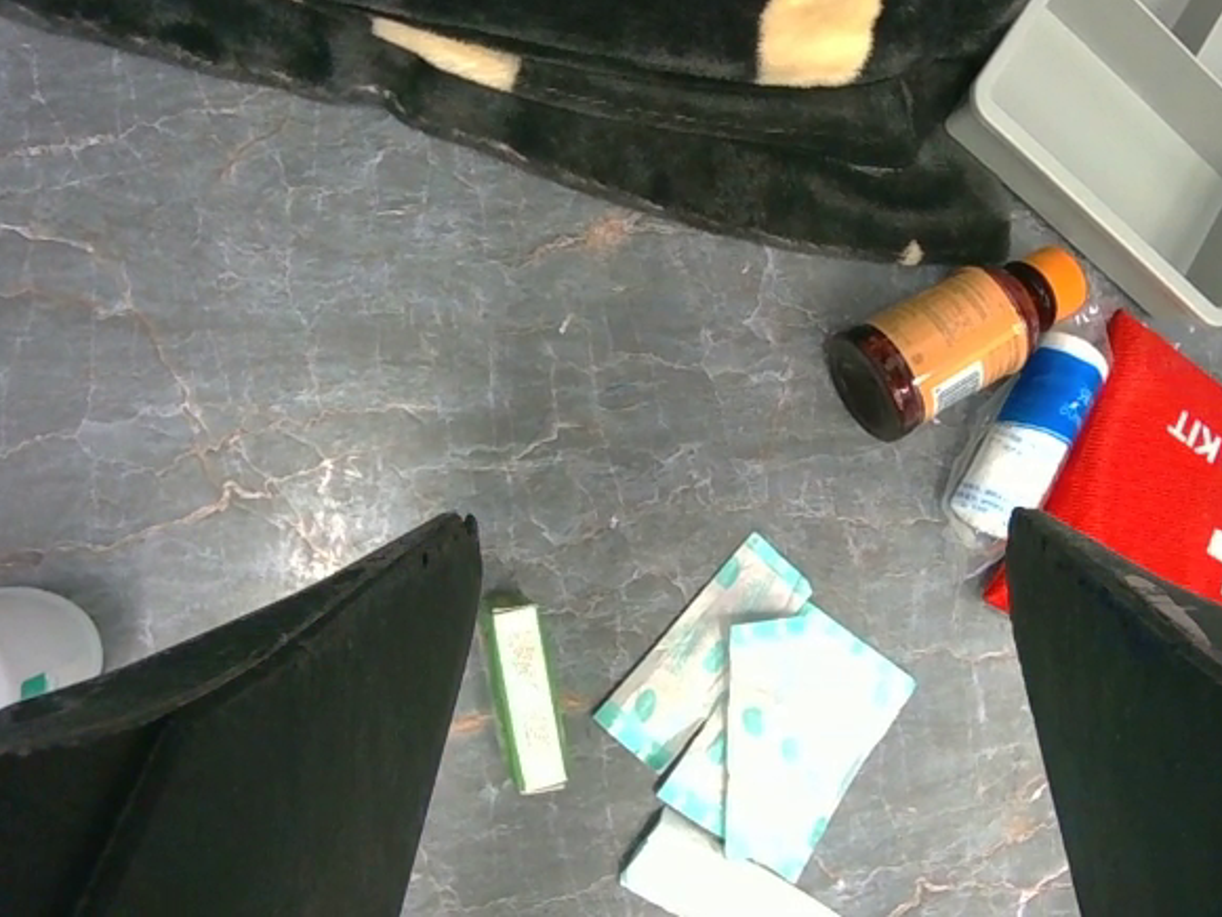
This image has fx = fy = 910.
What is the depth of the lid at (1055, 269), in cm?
35.1
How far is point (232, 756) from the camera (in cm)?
7.7
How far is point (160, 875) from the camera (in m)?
0.068
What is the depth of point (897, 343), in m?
0.316
